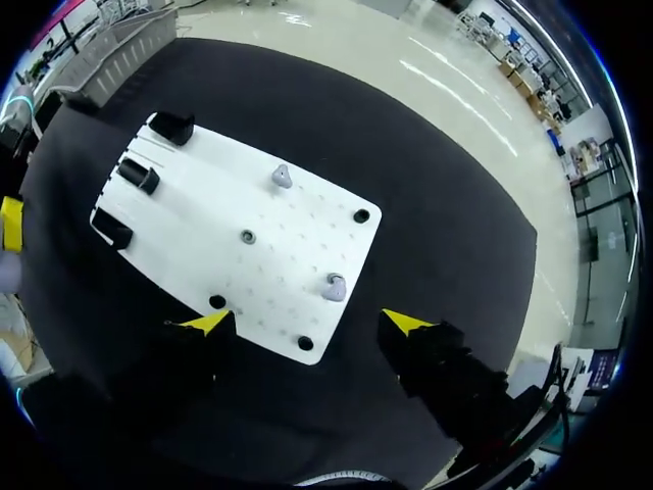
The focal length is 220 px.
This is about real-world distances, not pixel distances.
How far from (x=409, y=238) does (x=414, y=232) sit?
0.033 ft

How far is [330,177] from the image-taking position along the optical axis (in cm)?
20.6

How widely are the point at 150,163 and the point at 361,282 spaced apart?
9.85 inches

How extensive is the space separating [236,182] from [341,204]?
0.325 ft

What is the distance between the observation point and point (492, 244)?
0.235 meters

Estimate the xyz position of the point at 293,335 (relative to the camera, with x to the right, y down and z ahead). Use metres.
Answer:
(-0.018, 0.082, 0.170)

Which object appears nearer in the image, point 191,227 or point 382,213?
point 191,227

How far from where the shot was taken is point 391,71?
0.754 feet

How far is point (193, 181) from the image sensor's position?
178 millimetres

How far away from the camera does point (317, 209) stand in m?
0.192

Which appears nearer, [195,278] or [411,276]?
[195,278]

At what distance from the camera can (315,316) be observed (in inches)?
6.92

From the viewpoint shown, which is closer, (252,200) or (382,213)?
(252,200)

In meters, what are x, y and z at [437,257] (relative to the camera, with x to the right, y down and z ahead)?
(0.136, 0.021, 0.212)

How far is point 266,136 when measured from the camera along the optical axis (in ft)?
0.666

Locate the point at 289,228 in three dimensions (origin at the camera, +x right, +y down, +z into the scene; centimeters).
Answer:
(-2.2, -0.9, 18.5)

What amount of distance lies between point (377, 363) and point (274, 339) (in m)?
0.105

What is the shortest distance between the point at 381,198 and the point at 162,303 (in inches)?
9.40

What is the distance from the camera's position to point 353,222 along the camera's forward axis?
19.5cm

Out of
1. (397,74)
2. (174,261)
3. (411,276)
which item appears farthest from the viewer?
(397,74)

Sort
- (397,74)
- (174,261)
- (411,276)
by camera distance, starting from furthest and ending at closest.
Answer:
(397,74) > (411,276) > (174,261)

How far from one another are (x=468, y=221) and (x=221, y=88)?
0.362 m

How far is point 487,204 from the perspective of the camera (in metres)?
0.245
